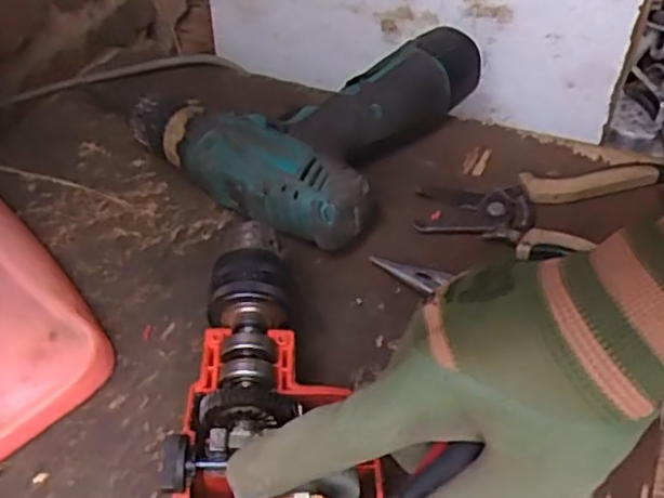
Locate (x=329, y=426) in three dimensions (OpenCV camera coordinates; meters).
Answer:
(-0.001, 0.062, 0.246)

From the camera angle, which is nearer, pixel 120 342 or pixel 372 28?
pixel 120 342

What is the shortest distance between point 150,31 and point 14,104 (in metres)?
0.345

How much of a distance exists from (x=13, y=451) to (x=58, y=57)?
1.619 ft

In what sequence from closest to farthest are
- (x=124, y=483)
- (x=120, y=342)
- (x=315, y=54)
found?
(x=124, y=483) → (x=120, y=342) → (x=315, y=54)

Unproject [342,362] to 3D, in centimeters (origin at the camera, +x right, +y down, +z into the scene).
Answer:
(0.6, 6.1, 37.7)

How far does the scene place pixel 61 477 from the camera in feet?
1.114

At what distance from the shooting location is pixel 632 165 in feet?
1.456

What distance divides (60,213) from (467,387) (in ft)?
1.097

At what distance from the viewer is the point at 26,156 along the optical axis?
0.510 meters

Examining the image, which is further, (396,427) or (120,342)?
(120,342)

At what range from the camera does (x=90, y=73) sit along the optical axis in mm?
565

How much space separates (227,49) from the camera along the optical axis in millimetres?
677

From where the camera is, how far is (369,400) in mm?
243

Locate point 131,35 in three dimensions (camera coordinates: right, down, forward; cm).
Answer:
(-24.4, -26.0, 84.7)

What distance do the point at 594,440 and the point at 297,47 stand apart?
18.77 inches

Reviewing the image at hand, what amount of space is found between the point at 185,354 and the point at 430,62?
24.9cm

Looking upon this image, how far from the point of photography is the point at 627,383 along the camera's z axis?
0.740 ft

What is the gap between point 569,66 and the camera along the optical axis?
509 mm

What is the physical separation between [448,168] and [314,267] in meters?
0.123

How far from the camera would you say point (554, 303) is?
0.782 ft

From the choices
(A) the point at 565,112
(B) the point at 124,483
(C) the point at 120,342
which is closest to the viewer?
(B) the point at 124,483
